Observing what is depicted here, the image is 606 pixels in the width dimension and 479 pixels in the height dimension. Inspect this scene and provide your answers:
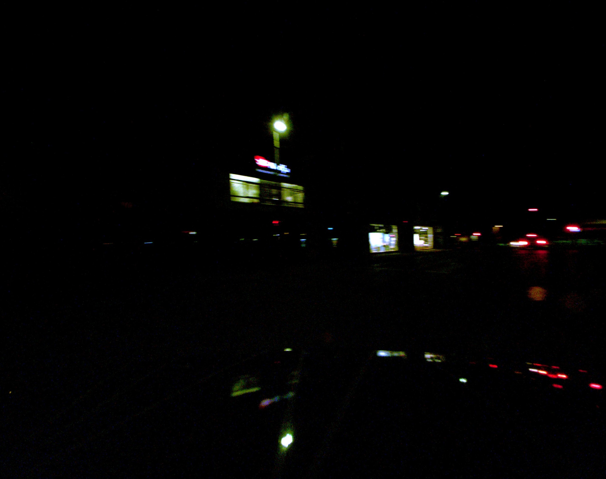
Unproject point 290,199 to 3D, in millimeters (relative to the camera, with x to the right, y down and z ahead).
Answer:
(-1076, -3370, 17031)

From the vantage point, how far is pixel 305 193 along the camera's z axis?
58.2 ft

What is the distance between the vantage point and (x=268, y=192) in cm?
1569

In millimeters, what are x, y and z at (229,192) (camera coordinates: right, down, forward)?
(-4797, -3172, 13758)

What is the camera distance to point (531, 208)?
34.8 meters

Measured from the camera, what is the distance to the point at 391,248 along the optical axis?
27.4 meters

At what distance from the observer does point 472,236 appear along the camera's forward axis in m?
56.3

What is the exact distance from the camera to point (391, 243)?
92.1ft

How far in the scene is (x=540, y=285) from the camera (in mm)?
7049

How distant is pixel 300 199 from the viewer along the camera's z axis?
17.4 meters

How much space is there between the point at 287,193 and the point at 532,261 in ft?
56.6

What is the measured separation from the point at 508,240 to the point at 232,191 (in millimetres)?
94585

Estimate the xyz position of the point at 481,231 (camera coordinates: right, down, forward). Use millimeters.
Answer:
(45275, -2551, 54331)

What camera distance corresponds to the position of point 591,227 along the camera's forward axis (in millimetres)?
39912
